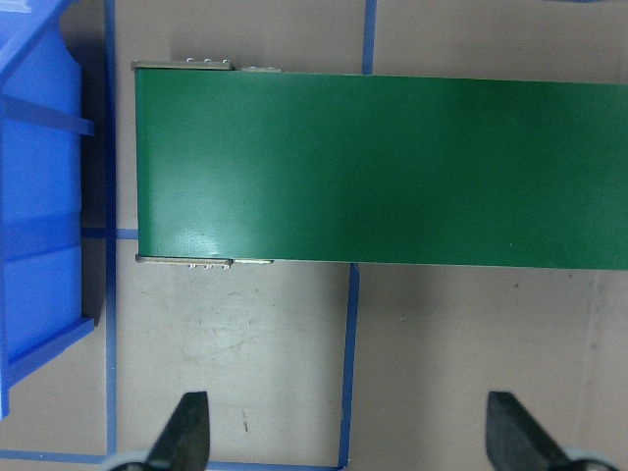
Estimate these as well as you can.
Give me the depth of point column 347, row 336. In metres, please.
0.457 meters.

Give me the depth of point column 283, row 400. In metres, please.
0.465 meters.

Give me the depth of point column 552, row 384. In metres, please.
0.464 meters.

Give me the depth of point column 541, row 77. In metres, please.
0.428 meters.

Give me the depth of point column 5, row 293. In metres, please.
0.327 meters.

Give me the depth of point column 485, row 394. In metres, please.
0.465 meters.

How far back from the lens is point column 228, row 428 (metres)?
0.469 meters.

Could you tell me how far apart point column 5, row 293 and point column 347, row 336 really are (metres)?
0.293 meters.

